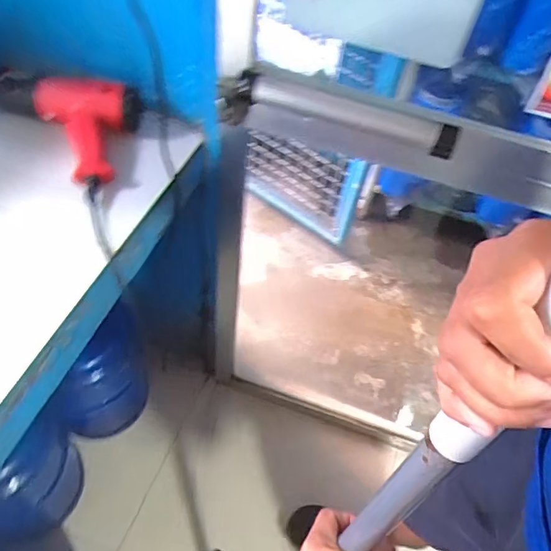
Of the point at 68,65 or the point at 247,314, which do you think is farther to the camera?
the point at 247,314

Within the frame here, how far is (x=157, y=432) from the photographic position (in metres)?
1.331

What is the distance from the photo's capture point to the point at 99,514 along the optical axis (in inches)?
47.78

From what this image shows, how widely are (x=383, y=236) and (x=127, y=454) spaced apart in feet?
4.839

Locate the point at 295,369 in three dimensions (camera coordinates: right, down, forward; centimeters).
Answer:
(6.4, 30.9, 157.1)

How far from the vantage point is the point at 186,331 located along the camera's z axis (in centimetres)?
130.2

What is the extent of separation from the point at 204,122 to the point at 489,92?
144.4 centimetres

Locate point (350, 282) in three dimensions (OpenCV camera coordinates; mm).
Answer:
(303, 29, 1939)

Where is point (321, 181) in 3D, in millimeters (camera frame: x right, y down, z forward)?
(183, -378, 1924)

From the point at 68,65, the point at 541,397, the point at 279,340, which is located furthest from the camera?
the point at 279,340

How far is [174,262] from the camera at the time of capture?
1096mm

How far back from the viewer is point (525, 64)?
1.502 meters

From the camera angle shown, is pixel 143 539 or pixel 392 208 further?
pixel 392 208

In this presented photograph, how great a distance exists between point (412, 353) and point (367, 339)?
16.2 centimetres

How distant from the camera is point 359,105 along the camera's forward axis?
0.626 meters

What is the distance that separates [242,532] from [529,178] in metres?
1.097

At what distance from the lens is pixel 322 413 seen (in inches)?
56.44

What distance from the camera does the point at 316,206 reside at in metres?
2.017

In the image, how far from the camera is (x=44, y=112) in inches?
31.80

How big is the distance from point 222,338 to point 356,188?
0.734m

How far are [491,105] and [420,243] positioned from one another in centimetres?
63.0

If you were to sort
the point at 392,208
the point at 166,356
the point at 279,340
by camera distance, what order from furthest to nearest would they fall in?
the point at 392,208
the point at 279,340
the point at 166,356

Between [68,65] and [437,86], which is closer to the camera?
[68,65]
